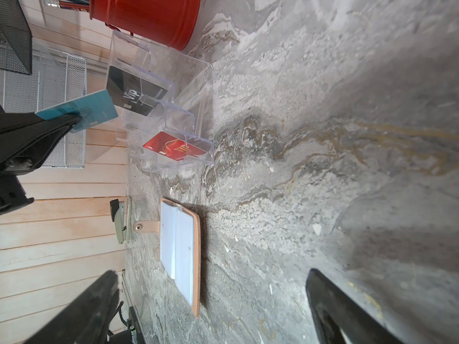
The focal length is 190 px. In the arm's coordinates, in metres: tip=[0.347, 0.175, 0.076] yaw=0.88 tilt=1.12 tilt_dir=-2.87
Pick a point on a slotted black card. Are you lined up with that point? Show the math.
Slotted black card: pixel (132, 96)
Where the gripper would land if lowered straight down: (291, 256)
Gap right in the picture ≈ -0.143 m
Gap up in the picture ≈ 0.137 m
Picture right, in the arm's axes = (cos(yaw), sin(yaw)) = (cos(0.88), sin(0.88)) = (0.637, 0.771)
Picture up, in the arm's axes = (-sin(yaw), cos(yaw)) = (-0.771, 0.637)
Move = gap right × picture right + gap up × picture up = -0.143 × (0.637, 0.771) + 0.137 × (-0.771, 0.637) = (-0.197, -0.023) m
New position = tip + move = (0.347, 0.175) + (-0.197, -0.023) = (0.150, 0.152) m
Distance to move = √((-0.197)² + (-0.023)²) = 0.198 m
Lined up (within 0.02 m)? 0.198 ≥ 0.02, so no
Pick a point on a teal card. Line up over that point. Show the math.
Teal card: pixel (97, 103)
Where the gripper would land if lowered straight down: (291, 256)
Gap right in the picture ≈ -0.115 m
Gap up in the picture ≈ 0.112 m
Picture right, in the arm's axes = (cos(yaw), sin(yaw)) = (cos(0.88), sin(0.88)) = (0.637, 0.771)
Picture up, in the arm's axes = (-sin(yaw), cos(yaw)) = (-0.771, 0.637)
Move = gap right × picture right + gap up × picture up = -0.115 × (0.637, 0.771) + 0.112 × (-0.771, 0.637) = (-0.160, -0.017) m
New position = tip + move = (0.347, 0.175) + (-0.160, -0.017) = (0.187, 0.158) m
Distance to move = √((-0.160)² + (-0.017)²) = 0.161 m
Already lined up (within 0.02 m)? 0.161 ≥ 0.02, so no
